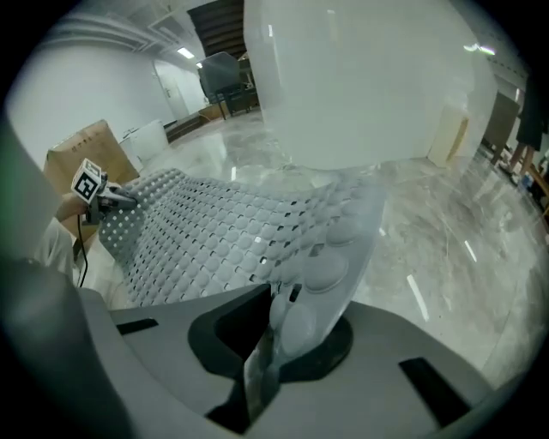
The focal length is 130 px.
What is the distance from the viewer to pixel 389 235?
6.24 inches

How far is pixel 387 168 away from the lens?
0.25 meters

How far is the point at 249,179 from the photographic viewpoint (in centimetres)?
31.3

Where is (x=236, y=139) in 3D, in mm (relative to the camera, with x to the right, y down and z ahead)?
(-202, -420, 591)

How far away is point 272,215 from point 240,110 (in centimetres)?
281.6

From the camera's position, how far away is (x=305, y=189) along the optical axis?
25.0cm

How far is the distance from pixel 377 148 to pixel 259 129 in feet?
2.02

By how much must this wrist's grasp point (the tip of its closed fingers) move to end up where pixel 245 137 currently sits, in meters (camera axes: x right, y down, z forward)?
(-0.140, -0.465, 0.464)

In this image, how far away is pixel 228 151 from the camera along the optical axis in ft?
1.60

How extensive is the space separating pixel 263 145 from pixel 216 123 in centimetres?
151.3

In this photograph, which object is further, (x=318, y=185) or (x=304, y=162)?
(x=304, y=162)

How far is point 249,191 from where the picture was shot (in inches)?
10.79

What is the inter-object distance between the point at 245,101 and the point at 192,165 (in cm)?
243.4

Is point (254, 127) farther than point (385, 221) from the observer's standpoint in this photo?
Yes

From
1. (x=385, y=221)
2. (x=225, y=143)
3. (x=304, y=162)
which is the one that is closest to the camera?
(x=385, y=221)

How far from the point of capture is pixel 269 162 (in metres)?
0.35

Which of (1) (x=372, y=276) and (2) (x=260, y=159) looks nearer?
(1) (x=372, y=276)

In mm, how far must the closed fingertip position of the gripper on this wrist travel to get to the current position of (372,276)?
132

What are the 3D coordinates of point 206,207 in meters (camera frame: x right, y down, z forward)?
(-0.134, -0.026, 0.234)

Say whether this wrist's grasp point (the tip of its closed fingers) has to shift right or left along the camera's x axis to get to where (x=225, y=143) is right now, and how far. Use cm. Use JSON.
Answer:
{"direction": "left", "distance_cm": 25.1}

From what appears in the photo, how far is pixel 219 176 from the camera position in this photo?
0.36 m

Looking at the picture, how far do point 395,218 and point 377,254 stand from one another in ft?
0.28

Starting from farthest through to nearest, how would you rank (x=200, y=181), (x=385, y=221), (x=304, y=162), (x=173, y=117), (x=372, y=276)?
(x=173, y=117), (x=200, y=181), (x=304, y=162), (x=385, y=221), (x=372, y=276)

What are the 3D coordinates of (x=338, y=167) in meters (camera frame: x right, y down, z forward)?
(0.147, -0.124, 0.274)

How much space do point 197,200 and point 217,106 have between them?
2.93 m

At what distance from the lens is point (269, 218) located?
0.19 m
